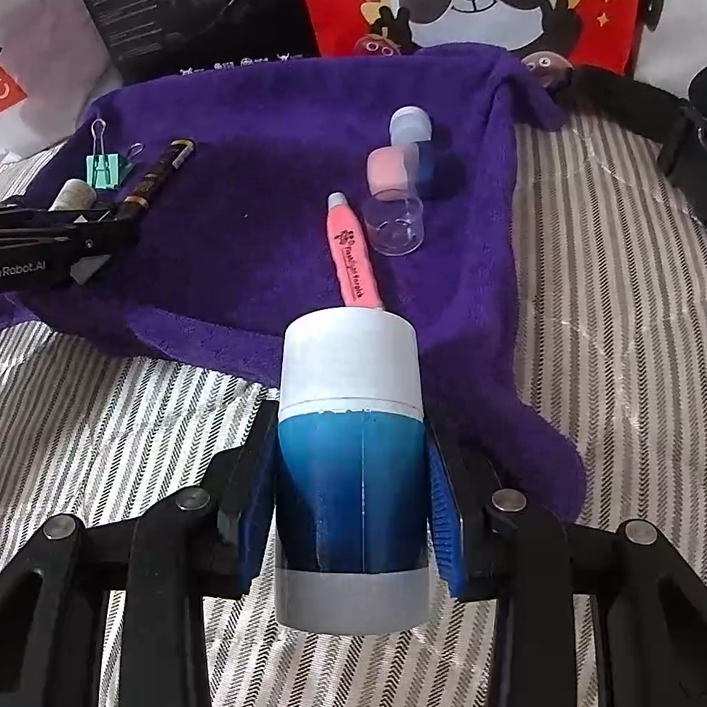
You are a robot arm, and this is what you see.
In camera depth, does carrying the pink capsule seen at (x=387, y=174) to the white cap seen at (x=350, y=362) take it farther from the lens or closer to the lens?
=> Closer.
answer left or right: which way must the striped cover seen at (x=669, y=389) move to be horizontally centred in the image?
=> Left.
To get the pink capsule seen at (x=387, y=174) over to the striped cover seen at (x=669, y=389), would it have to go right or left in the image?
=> Right.
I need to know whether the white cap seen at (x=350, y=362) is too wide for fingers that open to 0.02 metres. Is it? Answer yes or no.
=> Yes.
